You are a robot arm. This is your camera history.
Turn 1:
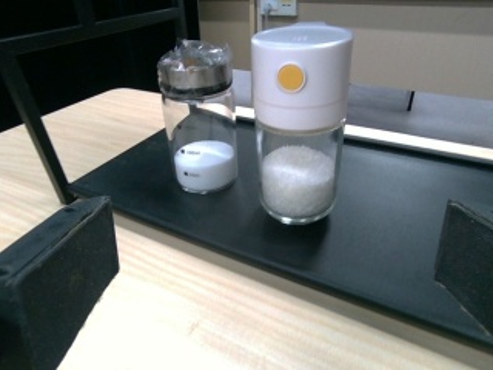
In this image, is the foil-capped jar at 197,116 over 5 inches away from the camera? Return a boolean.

True

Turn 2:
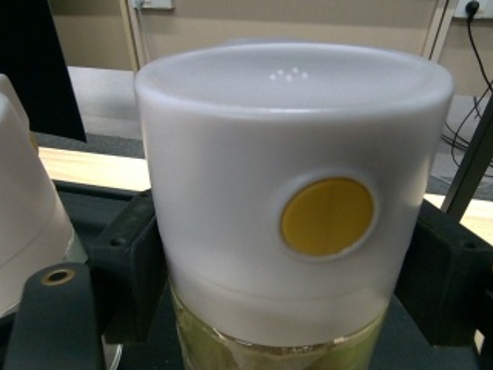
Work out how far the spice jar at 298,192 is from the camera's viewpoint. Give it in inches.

Measured from the camera, the spice jar at 298,192 is 1.7 inches away.

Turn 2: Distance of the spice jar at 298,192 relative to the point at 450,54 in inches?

The distance from the point at 450,54 to the spice jar at 298,192 is 57.3 inches.

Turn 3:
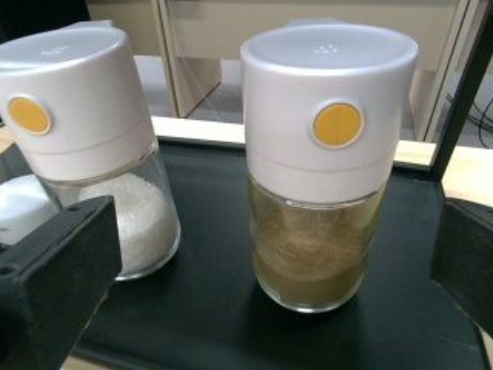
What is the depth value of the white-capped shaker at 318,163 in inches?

The camera sees the white-capped shaker at 318,163 at a depth of 4.4 inches.

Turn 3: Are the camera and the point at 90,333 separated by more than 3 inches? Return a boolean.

True

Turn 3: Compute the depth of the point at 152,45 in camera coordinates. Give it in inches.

The range from the camera to the point at 152,45 is 60.8 inches.

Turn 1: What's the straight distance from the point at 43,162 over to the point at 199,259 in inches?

As the crow flies, the point at 43,162 to the point at 199,259 is 6.2 inches.

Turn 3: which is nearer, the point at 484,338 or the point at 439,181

Between the point at 484,338 and the point at 439,181, the one more in the foreground is the point at 484,338.

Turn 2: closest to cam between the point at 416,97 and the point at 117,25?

The point at 416,97 and the point at 117,25 differ in depth, and the closer of them is the point at 416,97.

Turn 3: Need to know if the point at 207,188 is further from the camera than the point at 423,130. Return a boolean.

False

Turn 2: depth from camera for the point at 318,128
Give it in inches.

The distance between the camera and the point at 318,128 comes out to 1.6 inches.

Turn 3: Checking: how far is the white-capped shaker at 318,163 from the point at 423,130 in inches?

The Euclidean distance from the white-capped shaker at 318,163 to the point at 423,130 measures 62.5 inches.

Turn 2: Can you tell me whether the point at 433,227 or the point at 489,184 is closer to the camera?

Depth-wise, of the point at 433,227 and the point at 489,184, the nearer is the point at 433,227.

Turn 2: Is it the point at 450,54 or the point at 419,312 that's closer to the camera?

In the depth comparison of the point at 450,54 and the point at 419,312, the closer one is the point at 419,312.

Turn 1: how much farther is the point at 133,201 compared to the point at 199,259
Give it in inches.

From the viewpoint, the point at 133,201 is farther than the point at 199,259 by approximately 1.7 inches.

